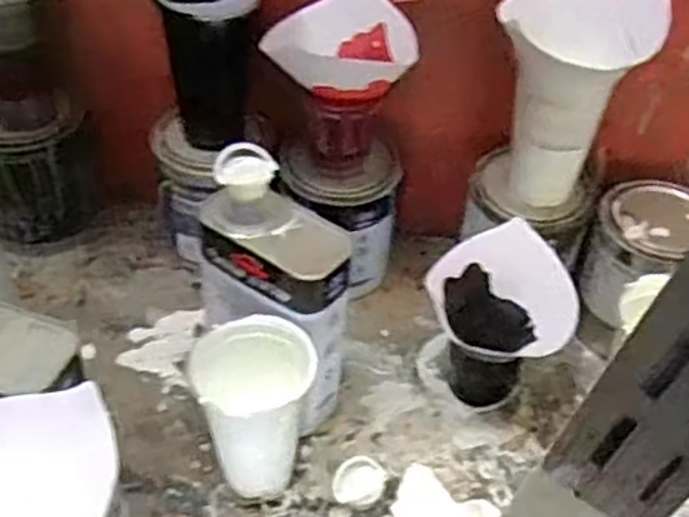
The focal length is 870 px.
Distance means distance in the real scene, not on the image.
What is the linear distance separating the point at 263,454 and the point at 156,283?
0.266m

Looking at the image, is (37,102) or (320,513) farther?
(37,102)

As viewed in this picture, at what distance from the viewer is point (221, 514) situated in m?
0.668

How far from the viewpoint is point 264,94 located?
0.767 m

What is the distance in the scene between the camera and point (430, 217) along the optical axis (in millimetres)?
841

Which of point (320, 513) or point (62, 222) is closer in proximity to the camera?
point (320, 513)

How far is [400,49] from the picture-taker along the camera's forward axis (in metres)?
0.697

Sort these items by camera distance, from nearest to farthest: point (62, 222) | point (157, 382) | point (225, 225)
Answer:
1. point (225, 225)
2. point (157, 382)
3. point (62, 222)

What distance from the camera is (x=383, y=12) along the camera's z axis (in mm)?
694

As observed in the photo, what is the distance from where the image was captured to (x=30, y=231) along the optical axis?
2.722ft

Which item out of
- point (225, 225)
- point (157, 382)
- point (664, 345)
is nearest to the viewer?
point (664, 345)

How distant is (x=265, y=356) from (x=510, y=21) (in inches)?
11.34

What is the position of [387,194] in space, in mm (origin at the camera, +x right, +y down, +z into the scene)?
(37, -55, 757)

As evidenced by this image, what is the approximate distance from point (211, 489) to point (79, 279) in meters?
0.267

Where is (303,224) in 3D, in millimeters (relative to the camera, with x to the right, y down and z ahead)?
(-30, -25, 641)

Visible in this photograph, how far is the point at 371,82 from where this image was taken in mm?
664

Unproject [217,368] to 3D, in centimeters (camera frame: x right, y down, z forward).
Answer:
(-8.6, 7.5, 59.6)

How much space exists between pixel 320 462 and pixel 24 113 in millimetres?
405

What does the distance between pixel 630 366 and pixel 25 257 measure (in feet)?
2.503

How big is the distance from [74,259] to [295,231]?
31.2 cm

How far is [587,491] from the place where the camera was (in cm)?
22.0

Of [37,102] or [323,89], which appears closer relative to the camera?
[323,89]

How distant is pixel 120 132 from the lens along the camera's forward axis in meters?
0.885
